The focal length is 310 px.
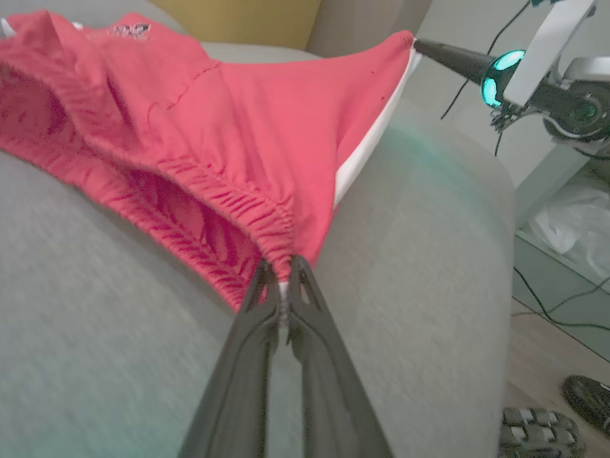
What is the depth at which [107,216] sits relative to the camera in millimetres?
136

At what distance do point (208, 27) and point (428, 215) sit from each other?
62.4 cm

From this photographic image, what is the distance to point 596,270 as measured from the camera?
35.79 inches

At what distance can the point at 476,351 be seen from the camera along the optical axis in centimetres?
18.6

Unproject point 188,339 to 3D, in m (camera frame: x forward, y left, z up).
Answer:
(0.113, 0.044, -0.042)

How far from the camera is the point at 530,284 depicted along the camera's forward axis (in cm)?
98.3

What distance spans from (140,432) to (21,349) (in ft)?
0.15

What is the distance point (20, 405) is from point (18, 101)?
0.14 metres

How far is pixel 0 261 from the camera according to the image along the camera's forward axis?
4.06 inches

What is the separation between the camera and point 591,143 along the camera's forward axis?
0.26 m

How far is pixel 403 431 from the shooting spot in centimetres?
13.1

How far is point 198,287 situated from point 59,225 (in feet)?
0.21

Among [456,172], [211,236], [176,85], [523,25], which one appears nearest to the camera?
[211,236]

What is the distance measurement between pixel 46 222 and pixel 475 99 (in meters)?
1.08

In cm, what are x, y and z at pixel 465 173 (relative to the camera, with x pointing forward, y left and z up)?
(37.1, -18.5, 6.4)

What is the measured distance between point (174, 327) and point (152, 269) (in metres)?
0.03

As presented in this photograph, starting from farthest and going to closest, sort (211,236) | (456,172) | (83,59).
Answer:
(456,172) > (83,59) > (211,236)

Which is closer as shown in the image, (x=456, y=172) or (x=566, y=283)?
(x=456, y=172)

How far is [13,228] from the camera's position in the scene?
0.373 ft

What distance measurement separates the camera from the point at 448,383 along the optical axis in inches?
6.28

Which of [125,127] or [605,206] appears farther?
[605,206]

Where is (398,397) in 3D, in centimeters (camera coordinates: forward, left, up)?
(14.0, -4.3, -7.7)

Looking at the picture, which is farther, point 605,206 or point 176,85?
point 605,206
